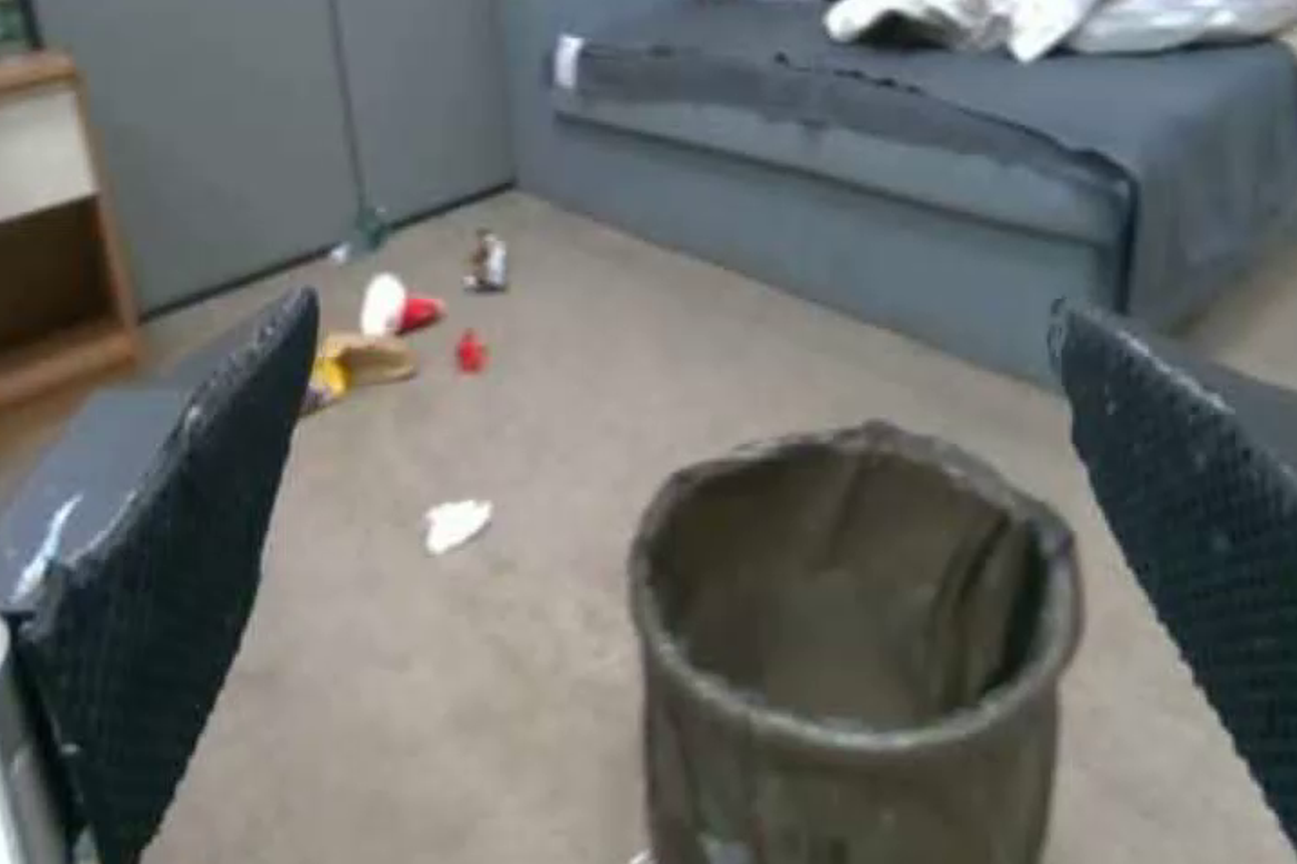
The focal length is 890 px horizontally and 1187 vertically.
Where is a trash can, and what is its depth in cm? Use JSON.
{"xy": [855, 692], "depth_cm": 64.2}
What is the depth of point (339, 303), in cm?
171.6
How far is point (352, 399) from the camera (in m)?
1.388
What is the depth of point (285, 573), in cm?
105.0
